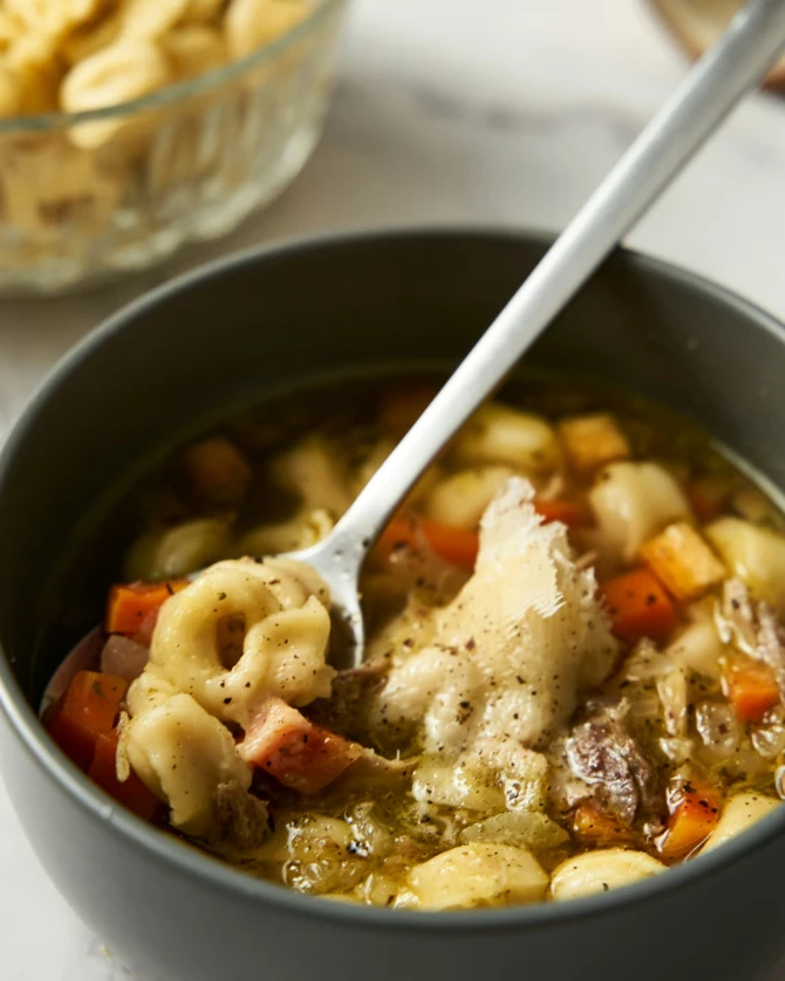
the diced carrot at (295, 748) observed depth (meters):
0.349
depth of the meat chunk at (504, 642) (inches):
14.6
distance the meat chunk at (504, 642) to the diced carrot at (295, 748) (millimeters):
45
